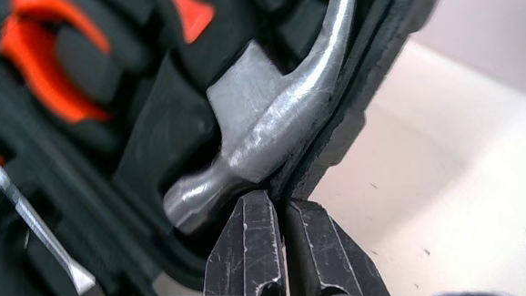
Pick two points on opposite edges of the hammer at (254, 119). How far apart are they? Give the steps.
Physical size: about 8.4 cm
Edges: (167, 216), (355, 8)
Size in pixels = sqrt((355 - 167)^2 + (216 - 8)^2) = 280 px
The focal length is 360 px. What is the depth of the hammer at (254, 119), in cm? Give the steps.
Depth = focal length * physical size / size in pixels = 360 * 8.4 / 280 = 10.8 cm
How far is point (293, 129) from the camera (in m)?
0.097
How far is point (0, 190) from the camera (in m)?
0.159
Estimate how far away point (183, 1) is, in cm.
12.1
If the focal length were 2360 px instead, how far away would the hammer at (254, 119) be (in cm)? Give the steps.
Depth = focal length * physical size / size in pixels = 2360 * 8.4 / 280 = 70.8 cm
